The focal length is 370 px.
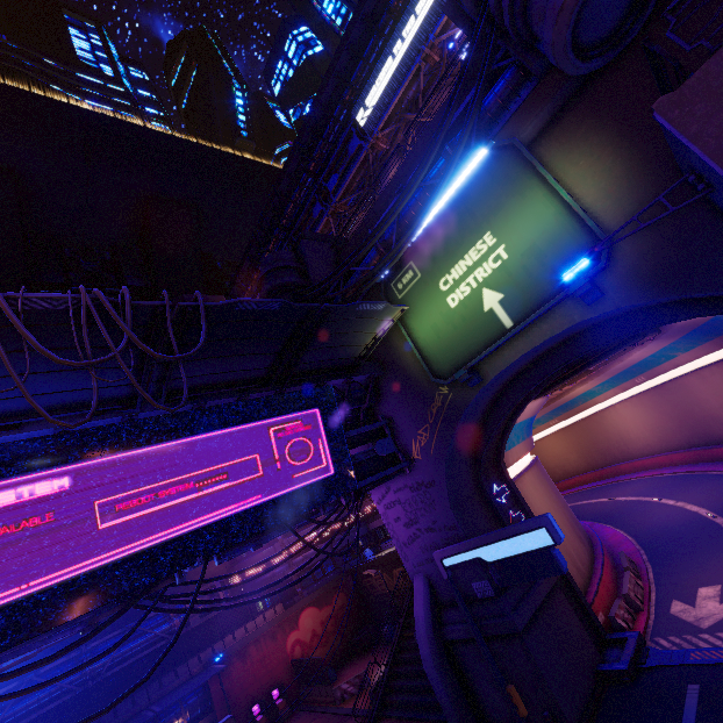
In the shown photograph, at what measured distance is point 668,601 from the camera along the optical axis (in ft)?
57.5

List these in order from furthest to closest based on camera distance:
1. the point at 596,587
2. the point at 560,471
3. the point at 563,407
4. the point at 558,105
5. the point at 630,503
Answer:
the point at 560,471, the point at 563,407, the point at 630,503, the point at 596,587, the point at 558,105

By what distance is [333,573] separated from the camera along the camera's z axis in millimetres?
35385

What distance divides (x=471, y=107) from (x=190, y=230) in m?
68.2

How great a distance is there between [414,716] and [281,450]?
54.5ft

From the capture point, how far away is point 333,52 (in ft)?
260

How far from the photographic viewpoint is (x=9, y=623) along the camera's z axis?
802cm

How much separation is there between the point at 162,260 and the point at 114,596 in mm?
68012

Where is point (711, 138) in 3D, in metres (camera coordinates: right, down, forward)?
(5.57, -3.53, 5.90)

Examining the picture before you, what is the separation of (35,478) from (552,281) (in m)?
15.2

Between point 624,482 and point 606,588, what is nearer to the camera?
point 606,588

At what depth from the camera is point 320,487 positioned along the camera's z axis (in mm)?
13835

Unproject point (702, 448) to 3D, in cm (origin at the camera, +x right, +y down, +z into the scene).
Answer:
(3065, 780, 3303)

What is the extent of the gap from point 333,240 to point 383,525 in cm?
2927

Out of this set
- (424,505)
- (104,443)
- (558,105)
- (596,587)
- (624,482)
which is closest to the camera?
(104,443)

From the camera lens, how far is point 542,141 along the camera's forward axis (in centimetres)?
1230

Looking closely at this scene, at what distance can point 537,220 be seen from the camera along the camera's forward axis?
39.4 feet

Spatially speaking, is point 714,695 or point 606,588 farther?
point 606,588

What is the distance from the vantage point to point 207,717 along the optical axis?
25.1 meters

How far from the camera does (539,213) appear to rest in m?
12.0

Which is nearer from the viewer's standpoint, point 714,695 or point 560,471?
point 714,695

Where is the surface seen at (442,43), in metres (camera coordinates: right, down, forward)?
(6.78, -26.62, 31.38)

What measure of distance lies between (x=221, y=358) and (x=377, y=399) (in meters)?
8.24
